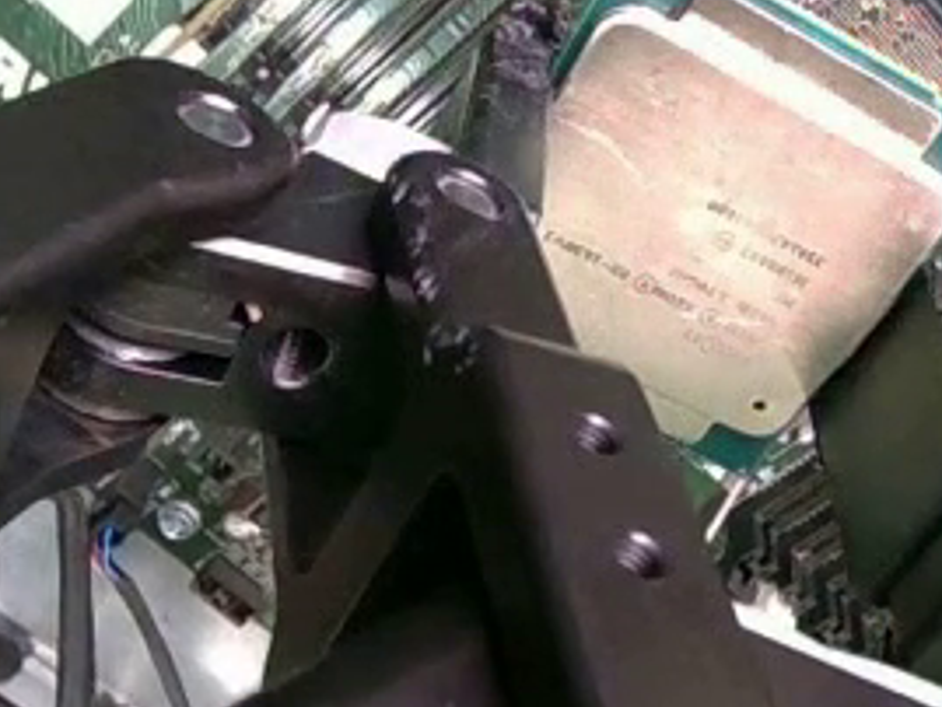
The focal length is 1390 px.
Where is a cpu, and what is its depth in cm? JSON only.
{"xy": [747, 232], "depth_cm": 14.7}
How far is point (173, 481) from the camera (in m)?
0.253
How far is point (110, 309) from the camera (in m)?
0.104
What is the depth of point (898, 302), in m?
0.148
